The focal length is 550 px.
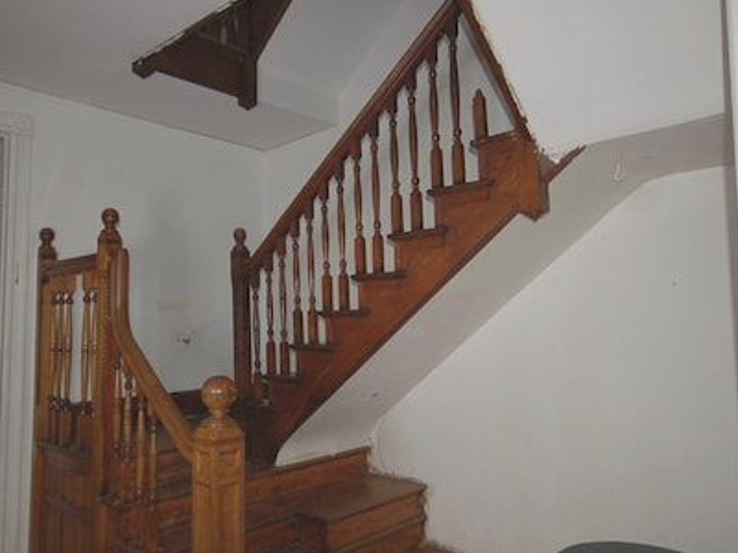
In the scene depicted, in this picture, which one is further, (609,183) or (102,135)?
(102,135)

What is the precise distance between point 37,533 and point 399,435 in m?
2.00

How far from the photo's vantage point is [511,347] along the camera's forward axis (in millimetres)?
2910

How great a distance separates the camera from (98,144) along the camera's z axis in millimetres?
3244

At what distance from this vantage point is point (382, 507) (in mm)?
2904

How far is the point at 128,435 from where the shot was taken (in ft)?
7.57

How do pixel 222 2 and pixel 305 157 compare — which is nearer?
pixel 222 2

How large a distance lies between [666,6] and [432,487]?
8.53ft

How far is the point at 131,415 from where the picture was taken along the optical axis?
240 centimetres

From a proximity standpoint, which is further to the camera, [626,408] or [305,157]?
[305,157]

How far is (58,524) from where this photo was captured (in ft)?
8.81

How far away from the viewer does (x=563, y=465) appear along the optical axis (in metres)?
2.73

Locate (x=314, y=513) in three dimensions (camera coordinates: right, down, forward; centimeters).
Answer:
(-27, 116, 271)

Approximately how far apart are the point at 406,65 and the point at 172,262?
80.9 inches

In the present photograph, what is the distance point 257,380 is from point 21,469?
1288 millimetres

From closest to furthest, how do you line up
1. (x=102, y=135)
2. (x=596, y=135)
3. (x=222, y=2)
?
1. (x=596, y=135)
2. (x=222, y=2)
3. (x=102, y=135)

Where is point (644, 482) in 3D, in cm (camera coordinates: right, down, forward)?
(122, 91, 252)

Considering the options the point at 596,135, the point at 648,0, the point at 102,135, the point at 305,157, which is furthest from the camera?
the point at 305,157

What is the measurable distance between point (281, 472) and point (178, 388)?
42.5 inches

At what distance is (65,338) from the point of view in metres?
2.74

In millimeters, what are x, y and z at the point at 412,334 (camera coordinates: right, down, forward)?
(203, 279, 2657)

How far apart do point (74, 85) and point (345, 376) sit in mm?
2177

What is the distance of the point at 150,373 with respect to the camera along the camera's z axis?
2214 mm
